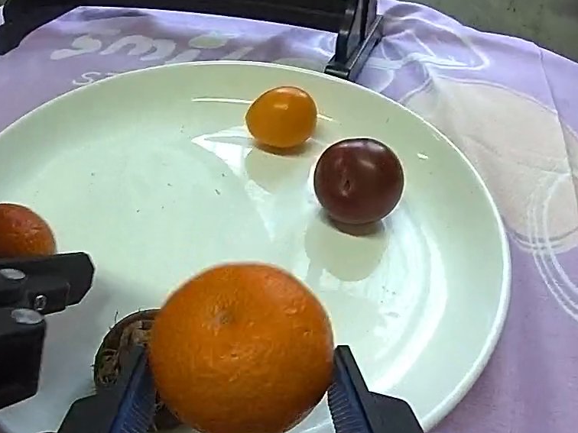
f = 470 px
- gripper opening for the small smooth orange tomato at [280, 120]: 3.9 centimeters
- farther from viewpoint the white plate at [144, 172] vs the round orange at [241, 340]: the white plate
